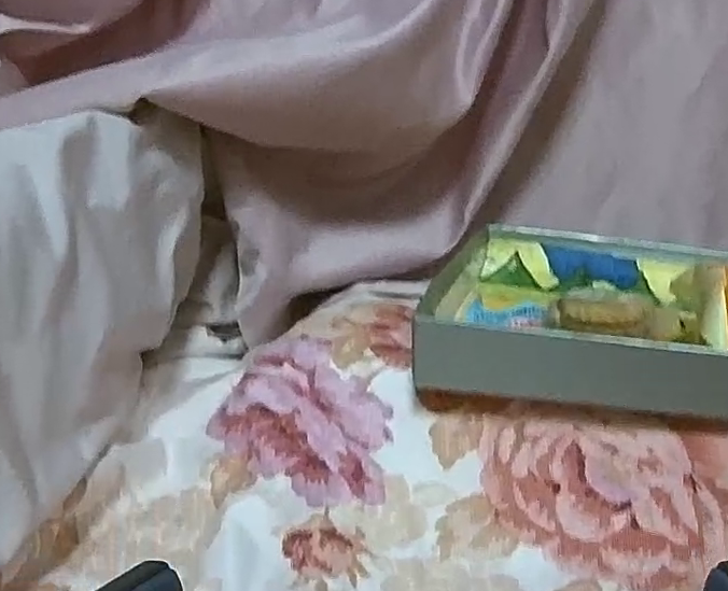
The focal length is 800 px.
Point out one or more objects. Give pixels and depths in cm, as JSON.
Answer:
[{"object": "floral sheet", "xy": [543, 560], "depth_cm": 36.9}]

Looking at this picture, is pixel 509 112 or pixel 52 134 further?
pixel 509 112

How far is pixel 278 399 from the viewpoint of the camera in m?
0.44

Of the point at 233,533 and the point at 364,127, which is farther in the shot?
the point at 364,127

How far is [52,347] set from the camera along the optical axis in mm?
368

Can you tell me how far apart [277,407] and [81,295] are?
4.87 inches

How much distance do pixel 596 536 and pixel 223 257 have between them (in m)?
0.32

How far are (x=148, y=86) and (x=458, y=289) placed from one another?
231 millimetres

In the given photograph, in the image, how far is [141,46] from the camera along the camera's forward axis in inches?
24.28

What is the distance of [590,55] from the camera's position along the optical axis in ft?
2.23

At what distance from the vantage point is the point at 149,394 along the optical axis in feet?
1.60

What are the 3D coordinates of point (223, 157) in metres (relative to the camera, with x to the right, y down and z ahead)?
(-0.093, -0.091, 0.522)

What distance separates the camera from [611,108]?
2.222 ft

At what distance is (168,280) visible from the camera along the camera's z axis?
0.48m

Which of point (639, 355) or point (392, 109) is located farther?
point (392, 109)

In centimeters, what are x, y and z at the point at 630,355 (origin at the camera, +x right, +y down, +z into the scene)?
(12.5, 2.7, 36.4)

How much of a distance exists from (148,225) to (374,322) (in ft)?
0.49

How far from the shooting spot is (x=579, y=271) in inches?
23.57
